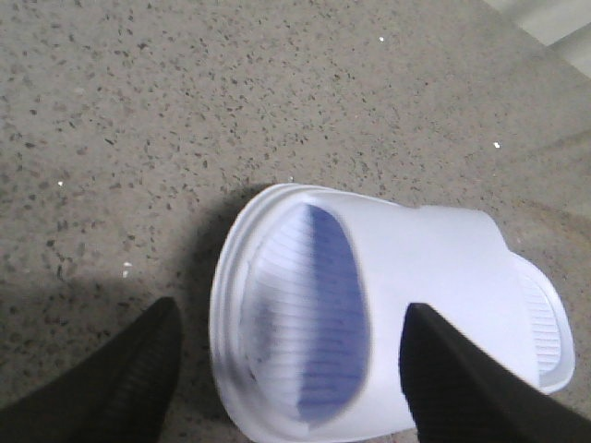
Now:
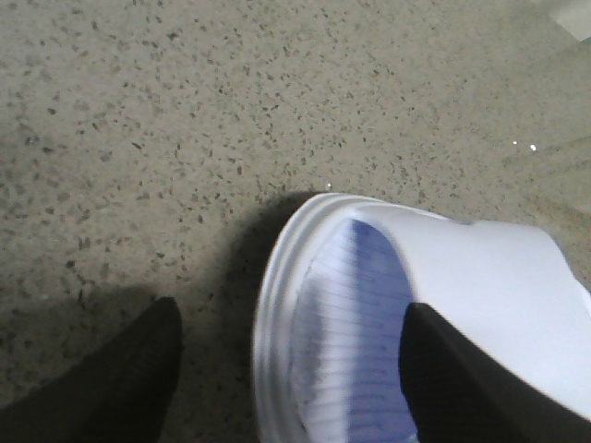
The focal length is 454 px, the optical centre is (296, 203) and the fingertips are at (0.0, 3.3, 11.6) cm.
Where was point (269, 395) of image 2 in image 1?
[223, 352]
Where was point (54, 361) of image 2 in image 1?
[37, 325]
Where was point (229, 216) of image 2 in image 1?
[195, 204]
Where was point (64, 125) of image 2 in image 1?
[44, 124]
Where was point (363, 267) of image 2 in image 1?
[319, 248]
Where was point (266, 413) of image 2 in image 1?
[221, 366]
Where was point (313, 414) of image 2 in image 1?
[267, 372]
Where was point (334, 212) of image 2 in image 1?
[288, 198]
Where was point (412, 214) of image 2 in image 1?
[361, 199]
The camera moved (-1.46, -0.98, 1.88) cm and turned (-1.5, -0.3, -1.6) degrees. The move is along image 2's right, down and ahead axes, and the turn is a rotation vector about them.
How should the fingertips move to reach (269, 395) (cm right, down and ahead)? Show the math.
Same point in image 1: (223, 352)
Lens distortion: small
Without the rotation = (223, 352) rotated by (1.5, 0.3, 1.6) degrees = (222, 337)
Shift in y = 337 - 395 = -58 px
Pixels from centre = 337 - 203 = 134 px
Depth = (focal length * move down - pixels from centre * move ahead) / shift = (454 * (-0.98) - 134 * 1.88) / (-58) = (-444.92 - 251.92) / (-58) = -696.84 / (-58) = 12.0 cm
Right of the camera = (x - centre x) * depth / focal length = (269 - 296) * 12.0 / 454 = -0.7 cm
Down from the camera = (y - centre y) * depth / focal length = (395 - 203) * 12.0 / 454 = 5.1 cm
Offset = (right, down, depth) - fingertips = (-0.7, 5.1, 12.0) - (0.0, 3.3, 11.6) = (-0.7, 1.8, 0.4) cm
Between the fingers? maybe
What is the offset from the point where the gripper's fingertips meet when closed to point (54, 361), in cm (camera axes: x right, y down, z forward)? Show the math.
Same point in image 1: (37, 325)
Lens distortion: small
Without the rotation = (37, 325) rotated by (1.5, 0.3, 1.6) degrees = (39, 305)
Shift in y = 305 - 361 = -56 px
Pixels from centre = 305 - 203 = 102 px
Depth = (focal length * move down - pixels from centre * move ahead) / shift = (454 * (-0.98) - 102 * 1.88) / (-56) = (-444.92 - 191.76) / (-56) = -636.68 / (-56) = 11.4 cm
Right of the camera = (x - centre x) * depth / focal length = (54 - 296) * 11.4 / 454 = -6.1 cm
Down from the camera = (y - centre y) * depth / focal length = (361 - 203) * 11.4 / 454 = 4.0 cm
Offset = (right, down, depth) - fingertips = (-6.1, 4.0, 11.4) - (0.0, 3.3, 11.6) = (-6.1, 0.7, -0.2) cm
Between the fingers? no
